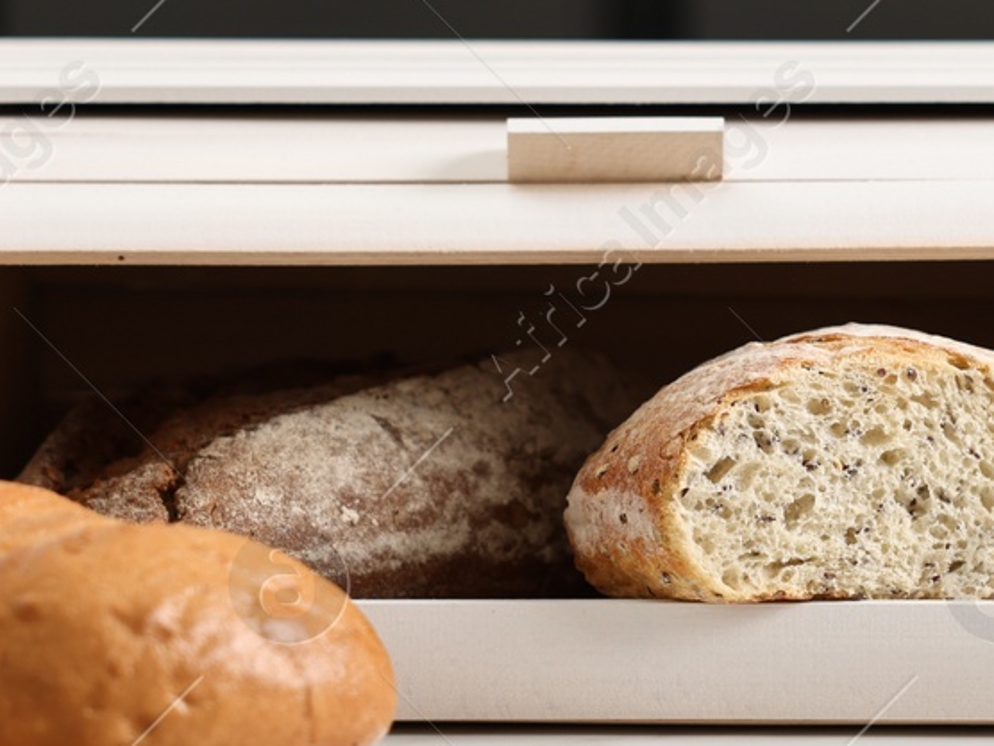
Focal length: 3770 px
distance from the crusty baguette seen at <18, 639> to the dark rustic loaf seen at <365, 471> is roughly 0.176 metres
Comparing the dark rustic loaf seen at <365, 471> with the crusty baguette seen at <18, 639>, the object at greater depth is the dark rustic loaf.
